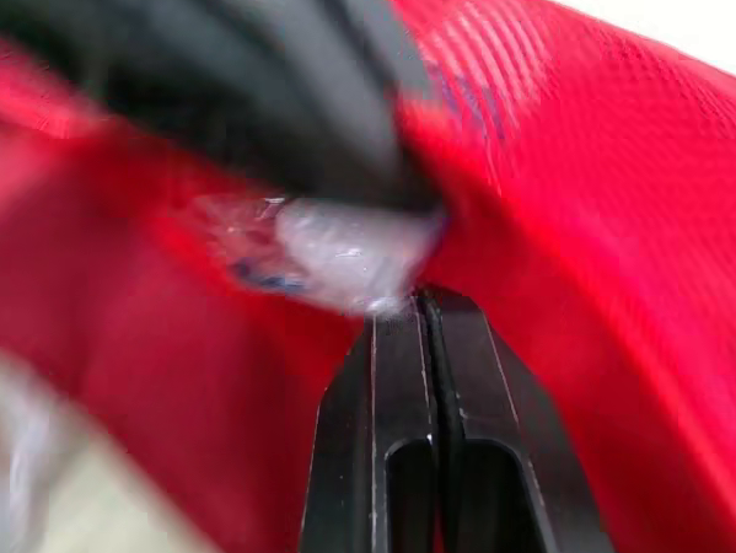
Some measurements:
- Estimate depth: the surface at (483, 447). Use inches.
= 2.3
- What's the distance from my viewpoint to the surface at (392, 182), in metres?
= 0.071
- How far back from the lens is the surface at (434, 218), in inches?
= 3.0
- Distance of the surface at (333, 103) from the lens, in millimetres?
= 64
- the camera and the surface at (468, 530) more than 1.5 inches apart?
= Yes
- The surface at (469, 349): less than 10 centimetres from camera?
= Yes
